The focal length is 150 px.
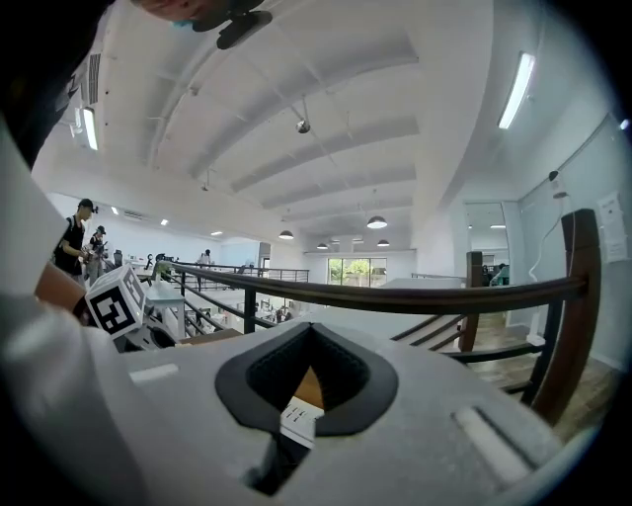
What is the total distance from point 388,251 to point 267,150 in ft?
17.980

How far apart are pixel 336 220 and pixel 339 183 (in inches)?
75.68

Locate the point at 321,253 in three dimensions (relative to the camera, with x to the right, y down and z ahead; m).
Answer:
(0.335, 0.216, 6.364)

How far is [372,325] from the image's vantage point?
1746 millimetres

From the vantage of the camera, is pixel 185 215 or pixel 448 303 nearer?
pixel 448 303

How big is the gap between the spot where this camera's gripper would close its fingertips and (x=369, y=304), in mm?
433

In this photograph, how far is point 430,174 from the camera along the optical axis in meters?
2.235

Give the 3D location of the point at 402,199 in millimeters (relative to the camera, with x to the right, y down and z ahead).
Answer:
(3127, -1738, 4659)

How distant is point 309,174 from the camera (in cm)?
402.0

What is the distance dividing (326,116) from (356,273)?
5.232 m

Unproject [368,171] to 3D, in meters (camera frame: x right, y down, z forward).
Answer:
(1.520, -2.120, 3.702)

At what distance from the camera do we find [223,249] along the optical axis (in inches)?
209.37

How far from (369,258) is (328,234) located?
2045mm

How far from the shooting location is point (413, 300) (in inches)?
15.63

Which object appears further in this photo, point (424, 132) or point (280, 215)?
point (280, 215)

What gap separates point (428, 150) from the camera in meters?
2.014

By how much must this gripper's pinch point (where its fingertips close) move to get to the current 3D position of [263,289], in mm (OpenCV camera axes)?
(-245, 150, 604)

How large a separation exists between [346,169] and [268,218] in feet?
11.690

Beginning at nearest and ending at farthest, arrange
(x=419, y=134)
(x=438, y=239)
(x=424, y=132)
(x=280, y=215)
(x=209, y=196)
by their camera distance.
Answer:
(x=424, y=132), (x=419, y=134), (x=438, y=239), (x=209, y=196), (x=280, y=215)

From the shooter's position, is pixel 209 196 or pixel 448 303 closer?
pixel 448 303

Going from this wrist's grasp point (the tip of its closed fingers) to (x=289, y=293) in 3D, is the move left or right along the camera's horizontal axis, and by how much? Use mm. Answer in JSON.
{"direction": "left", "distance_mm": 96}

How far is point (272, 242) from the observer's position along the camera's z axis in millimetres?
5758

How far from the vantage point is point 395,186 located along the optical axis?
13.084 feet

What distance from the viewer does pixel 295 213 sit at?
20.192 ft

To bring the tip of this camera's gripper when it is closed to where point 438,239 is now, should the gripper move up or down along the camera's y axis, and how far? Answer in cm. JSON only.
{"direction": "up", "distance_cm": 25.7}

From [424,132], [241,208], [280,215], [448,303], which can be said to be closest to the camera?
[448,303]

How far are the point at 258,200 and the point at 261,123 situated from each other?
11.691 feet
